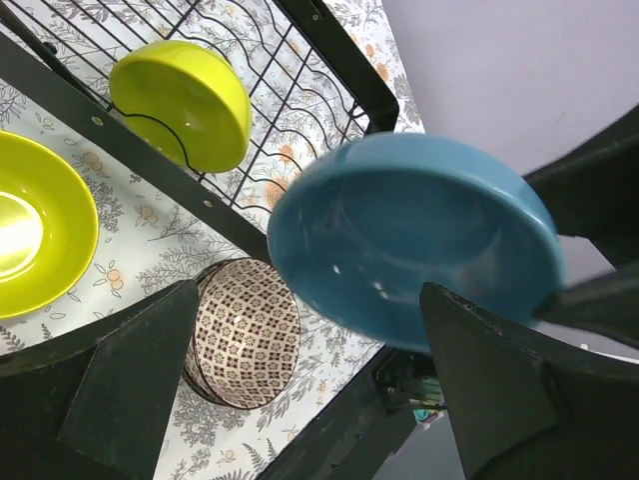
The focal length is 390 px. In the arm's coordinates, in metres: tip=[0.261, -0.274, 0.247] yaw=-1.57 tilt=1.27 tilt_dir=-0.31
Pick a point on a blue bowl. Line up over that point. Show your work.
Blue bowl: at (395, 212)
Going straight down, the gripper lands at: (111, 319)
Error right in the image: about 0.043 m
Error up in the image: about 0.039 m
Image right, in the arm's axes = (cos(yaw), sin(yaw)) = (cos(-1.57), sin(-1.57)) = (0.001, -1.000)
Image up, in the arm's axes = (-sin(yaw), cos(yaw)) = (1.000, 0.001)
Move = error right * image right + error up * image up = 0.043 * (0.001, -1.000) + 0.039 * (1.000, 0.001) = (0.039, -0.043) m
Target = tip + move = (0.261, -0.274) + (0.039, -0.043) = (0.300, -0.317) m
Distance to move = sqrt(0.039^2 + (-0.043)^2) = 0.058 m
Lined up before moving (within 0.02 m)? 0.058 >= 0.02, so no
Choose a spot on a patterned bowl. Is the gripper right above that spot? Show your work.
Patterned bowl: at (241, 360)
Going straight down, the gripper lands at: (111, 319)
Error right in the image: about 0.103 m
Error up in the image: about -0.031 m
Image right, in the arm's axes = (cos(yaw), sin(yaw)) = (cos(-1.57), sin(-1.57)) = (0.001, -1.000)
Image up, in the arm's axes = (-sin(yaw), cos(yaw)) = (1.000, 0.001)
Move = error right * image right + error up * image up = 0.103 * (0.001, -1.000) + (-0.031) * (1.000, 0.001) = (-0.031, -0.103) m
Target = tip + move = (0.261, -0.274) + (-0.031, -0.103) = (0.230, -0.377) m
Distance to move = sqrt((-0.031)^2 + (-0.103)^2) = 0.108 m
Lined up (within 0.02 m)? 0.108 >= 0.02, so no
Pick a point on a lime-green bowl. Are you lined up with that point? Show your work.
Lime-green bowl: at (50, 225)
Going straight down, the gripper lands at: (111, 319)
Error right in the image: about -0.055 m
Error up in the image: about 0.061 m
Image right, in the arm's axes = (cos(yaw), sin(yaw)) = (cos(-1.57), sin(-1.57)) = (0.001, -1.000)
Image up, in the arm's axes = (-sin(yaw), cos(yaw)) = (1.000, 0.001)
Move = error right * image right + error up * image up = -0.055 * (0.001, -1.000) + 0.061 * (1.000, 0.001) = (0.061, 0.055) m
Target = tip + move = (0.261, -0.274) + (0.061, 0.055) = (0.322, -0.219) m
Distance to move = sqrt(0.061^2 + 0.055^2) = 0.082 m
Lined up (within 0.02 m)? 0.082 >= 0.02, so no
